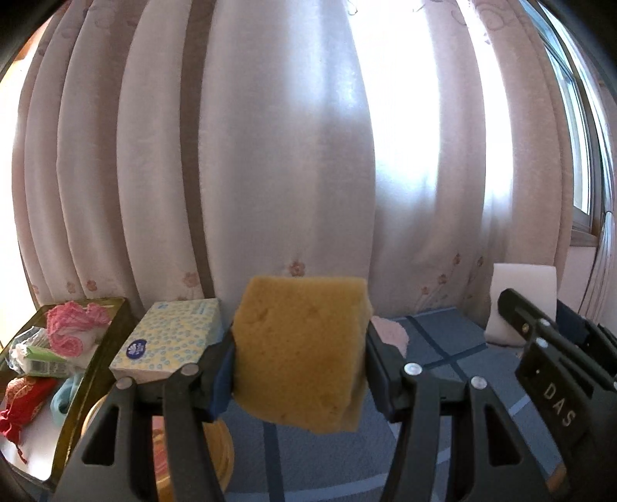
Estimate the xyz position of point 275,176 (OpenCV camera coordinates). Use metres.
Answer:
(-0.025, -0.087, 0.224)

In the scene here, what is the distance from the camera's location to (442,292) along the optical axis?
317 mm

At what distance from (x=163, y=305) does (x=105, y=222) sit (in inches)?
5.05

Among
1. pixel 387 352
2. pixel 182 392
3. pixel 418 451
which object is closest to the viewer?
pixel 418 451

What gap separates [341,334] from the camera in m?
0.084

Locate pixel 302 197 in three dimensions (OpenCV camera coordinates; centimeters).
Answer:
(0.1, -6.7, 23.5)

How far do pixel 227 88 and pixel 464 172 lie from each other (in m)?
0.297

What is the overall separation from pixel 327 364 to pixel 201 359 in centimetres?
4.8

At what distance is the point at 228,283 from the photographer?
10.54 inches

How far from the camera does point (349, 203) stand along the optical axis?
24.2cm

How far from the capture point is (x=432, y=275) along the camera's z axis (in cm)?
30.4

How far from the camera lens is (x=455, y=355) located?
0.750 feet

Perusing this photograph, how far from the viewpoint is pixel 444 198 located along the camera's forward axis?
25.8cm

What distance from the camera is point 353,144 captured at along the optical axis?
0.216 meters

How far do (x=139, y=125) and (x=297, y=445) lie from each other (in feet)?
1.085

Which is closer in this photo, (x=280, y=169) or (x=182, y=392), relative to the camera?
(x=182, y=392)

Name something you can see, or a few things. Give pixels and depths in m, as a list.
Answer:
- yellow sponge (301,355): 0.083 m
